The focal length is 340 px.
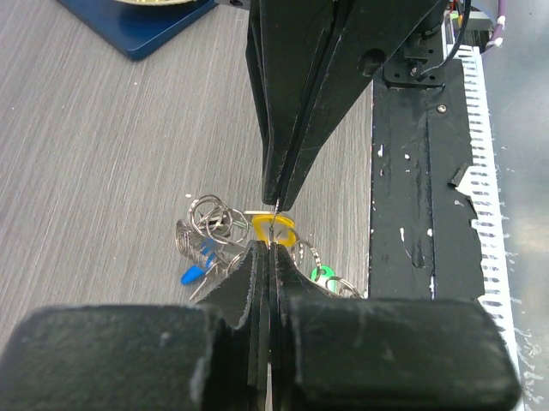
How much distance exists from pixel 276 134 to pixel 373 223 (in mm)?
233

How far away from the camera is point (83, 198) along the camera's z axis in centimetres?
35.9

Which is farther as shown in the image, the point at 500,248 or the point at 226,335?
the point at 500,248

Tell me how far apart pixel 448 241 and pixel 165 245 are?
0.276 metres

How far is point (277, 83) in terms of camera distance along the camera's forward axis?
112 millimetres

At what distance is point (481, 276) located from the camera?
1.019 feet

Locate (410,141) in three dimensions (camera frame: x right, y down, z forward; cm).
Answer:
(14.7, -7.2, 36.6)

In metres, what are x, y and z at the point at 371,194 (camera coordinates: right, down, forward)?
(0.099, -0.013, 0.347)

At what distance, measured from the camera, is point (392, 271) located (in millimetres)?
318

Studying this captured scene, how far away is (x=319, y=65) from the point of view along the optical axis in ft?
0.348

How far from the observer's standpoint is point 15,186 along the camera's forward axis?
0.367m

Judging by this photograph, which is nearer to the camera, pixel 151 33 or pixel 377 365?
pixel 377 365

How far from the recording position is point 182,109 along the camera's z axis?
1.295ft

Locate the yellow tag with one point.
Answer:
(286, 235)

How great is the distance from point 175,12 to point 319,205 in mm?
330

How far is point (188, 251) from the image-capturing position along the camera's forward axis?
0.326m

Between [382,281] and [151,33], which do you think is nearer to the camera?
[382,281]

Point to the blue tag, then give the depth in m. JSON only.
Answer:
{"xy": [196, 272], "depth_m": 0.319}

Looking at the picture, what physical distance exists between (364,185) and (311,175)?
0.056m
